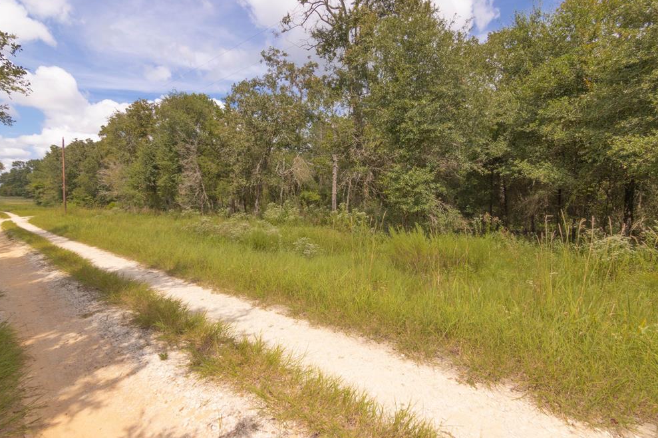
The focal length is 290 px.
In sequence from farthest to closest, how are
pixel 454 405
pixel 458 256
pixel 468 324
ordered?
pixel 458 256 > pixel 468 324 > pixel 454 405

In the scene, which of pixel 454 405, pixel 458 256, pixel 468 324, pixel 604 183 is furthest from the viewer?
pixel 604 183

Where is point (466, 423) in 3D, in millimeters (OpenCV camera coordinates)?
(1044, 1554, 2186)

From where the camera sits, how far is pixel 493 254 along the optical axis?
5604 millimetres

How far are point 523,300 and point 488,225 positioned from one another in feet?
9.61

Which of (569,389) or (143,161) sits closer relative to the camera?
(569,389)

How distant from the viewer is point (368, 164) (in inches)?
578

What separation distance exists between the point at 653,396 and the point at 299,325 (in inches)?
131

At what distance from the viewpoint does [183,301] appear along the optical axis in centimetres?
483

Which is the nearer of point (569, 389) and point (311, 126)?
point (569, 389)

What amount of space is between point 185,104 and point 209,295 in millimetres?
22241

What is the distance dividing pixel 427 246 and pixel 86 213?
89.4ft

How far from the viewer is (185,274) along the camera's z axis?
6139 millimetres

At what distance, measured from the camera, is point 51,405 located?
2514 millimetres

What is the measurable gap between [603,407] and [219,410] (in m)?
3.03

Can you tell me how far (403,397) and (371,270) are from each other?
266 cm

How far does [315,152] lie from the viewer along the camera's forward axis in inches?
809

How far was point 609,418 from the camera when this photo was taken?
2.14m

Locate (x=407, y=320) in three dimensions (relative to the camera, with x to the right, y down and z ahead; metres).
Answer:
(0.95, 1.23, 3.49)

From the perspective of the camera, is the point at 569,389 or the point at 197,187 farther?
the point at 197,187

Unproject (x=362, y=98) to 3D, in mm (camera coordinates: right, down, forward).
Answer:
(1648, -5860, 13924)

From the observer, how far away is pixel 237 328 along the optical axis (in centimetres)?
377

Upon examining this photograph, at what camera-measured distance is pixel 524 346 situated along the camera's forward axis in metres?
2.84
